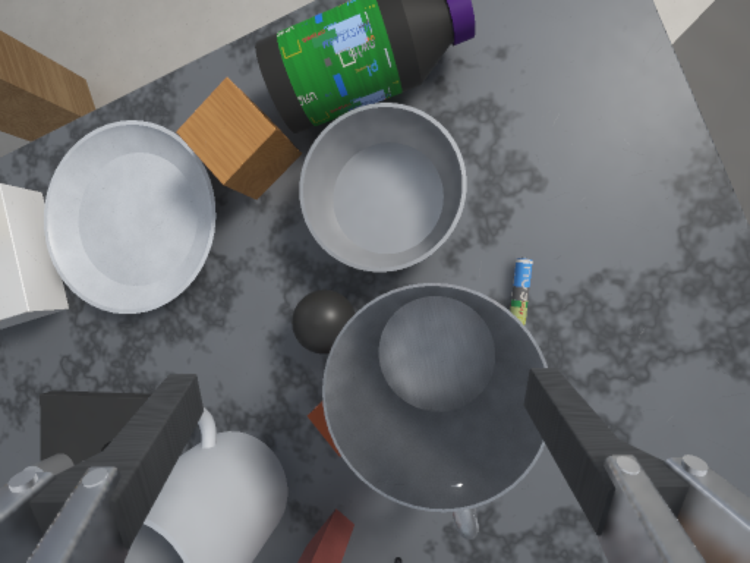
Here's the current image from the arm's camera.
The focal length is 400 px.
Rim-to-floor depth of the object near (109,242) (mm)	10
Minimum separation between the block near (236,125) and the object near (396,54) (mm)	6
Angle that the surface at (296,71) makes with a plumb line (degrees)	69
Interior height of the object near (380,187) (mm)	33
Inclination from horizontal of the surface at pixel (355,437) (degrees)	88
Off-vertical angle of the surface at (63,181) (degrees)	58
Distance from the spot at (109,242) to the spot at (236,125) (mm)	157
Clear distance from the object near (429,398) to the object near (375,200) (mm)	16
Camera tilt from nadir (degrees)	9
